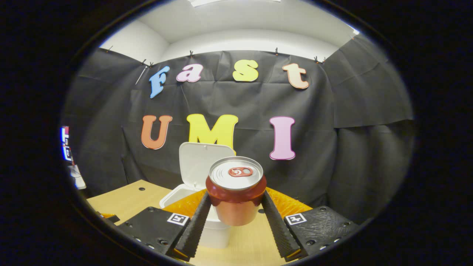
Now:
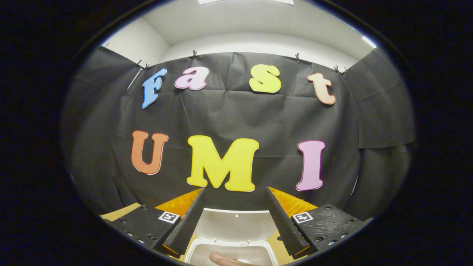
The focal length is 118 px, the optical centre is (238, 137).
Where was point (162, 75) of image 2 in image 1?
[165, 71]
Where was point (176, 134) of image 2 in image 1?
[178, 115]
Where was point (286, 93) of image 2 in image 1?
[262, 81]
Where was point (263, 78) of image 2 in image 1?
[243, 71]
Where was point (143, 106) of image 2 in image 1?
[151, 96]
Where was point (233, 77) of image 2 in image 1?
[221, 70]
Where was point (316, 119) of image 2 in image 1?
[288, 100]
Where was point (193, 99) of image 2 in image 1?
[191, 88]
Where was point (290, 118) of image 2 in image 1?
[264, 100]
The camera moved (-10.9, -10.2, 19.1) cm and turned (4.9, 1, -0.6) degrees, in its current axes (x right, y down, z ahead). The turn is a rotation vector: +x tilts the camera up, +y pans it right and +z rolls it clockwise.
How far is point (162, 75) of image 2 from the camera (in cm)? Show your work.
Match in image 1: (165, 71)
Lens distortion: too large to triangulate
Depth ≈ 63.7 cm
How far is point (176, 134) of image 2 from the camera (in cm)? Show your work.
Match in image 1: (178, 115)
Lens distortion: too large to triangulate
Depth ≈ 58.1 cm
